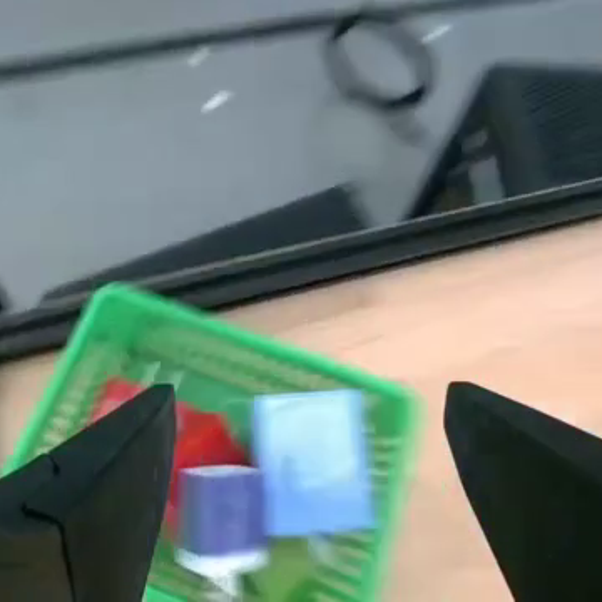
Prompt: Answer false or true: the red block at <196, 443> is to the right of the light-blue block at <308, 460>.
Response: False

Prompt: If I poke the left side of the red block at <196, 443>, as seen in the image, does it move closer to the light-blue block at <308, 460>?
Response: Yes

